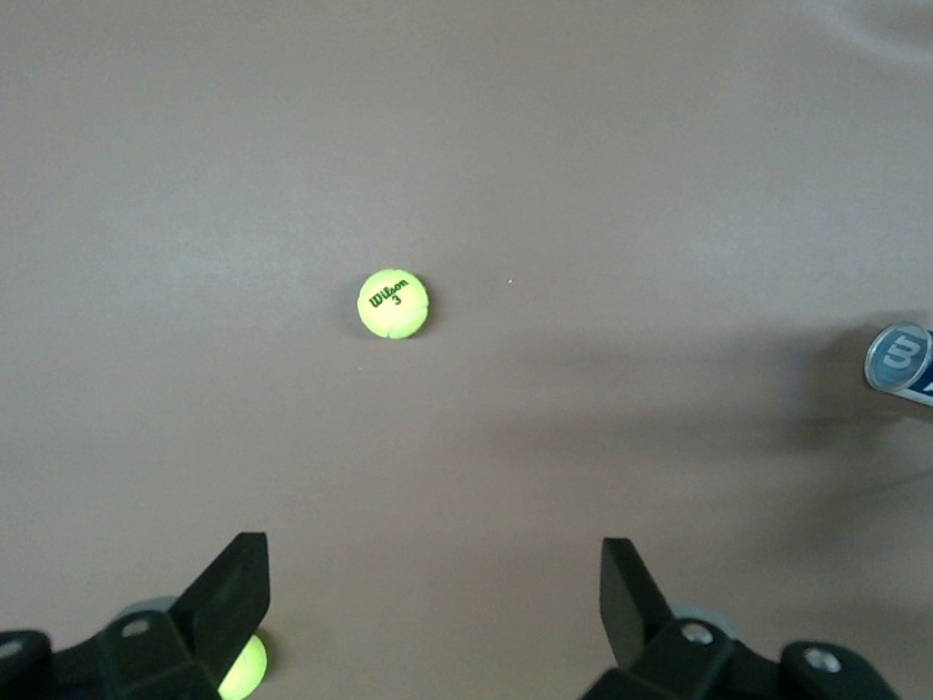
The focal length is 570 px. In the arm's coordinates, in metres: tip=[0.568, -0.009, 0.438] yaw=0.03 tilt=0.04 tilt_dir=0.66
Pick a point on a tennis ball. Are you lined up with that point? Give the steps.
Tennis ball: at (394, 295)
Spot straight below the gripper: (447, 389)
Error right in the picture: about -0.048 m
Error up in the picture: about 0.097 m
Picture right, in the arm's axes = (cos(yaw), sin(yaw)) = (cos(0.03), sin(0.03)) = (1.000, 0.030)
Picture up, in the arm's axes = (-sin(yaw), cos(yaw)) = (-0.030, 1.000)
Move = error right * picture right + error up * picture up = -0.048 * (1.000, 0.030) + 0.097 * (-0.030, 1.000) = (-0.051, 0.096) m
New position = tip + move = (0.568, -0.009) + (-0.051, 0.096) = (0.517, 0.087) m
Distance to move = sqrt((-0.051)^2 + 0.096^2) = 0.109 m
Lined up (within 0.02 m)? 0.109 >= 0.02, so no
